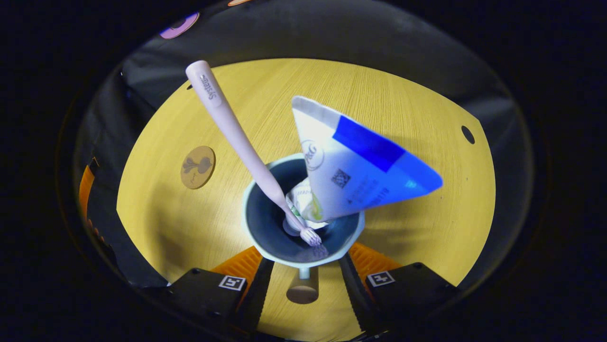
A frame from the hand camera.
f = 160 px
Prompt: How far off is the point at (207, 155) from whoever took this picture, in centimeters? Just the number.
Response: 21.4

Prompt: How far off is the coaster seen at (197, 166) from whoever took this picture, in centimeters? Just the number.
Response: 21.0

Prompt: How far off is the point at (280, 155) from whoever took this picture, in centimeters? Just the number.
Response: 20.2

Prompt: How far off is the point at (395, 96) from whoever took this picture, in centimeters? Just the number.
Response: 23.2

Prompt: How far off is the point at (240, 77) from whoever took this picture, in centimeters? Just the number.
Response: 28.9

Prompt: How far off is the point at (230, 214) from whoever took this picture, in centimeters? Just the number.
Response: 18.2

